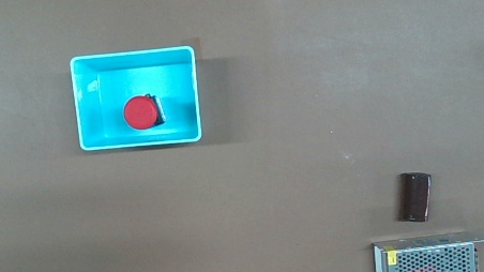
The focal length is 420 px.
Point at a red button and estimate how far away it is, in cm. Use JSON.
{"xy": [139, 109], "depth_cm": 47.5}
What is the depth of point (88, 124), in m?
0.511
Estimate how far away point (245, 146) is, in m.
0.551
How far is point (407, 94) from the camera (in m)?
0.534
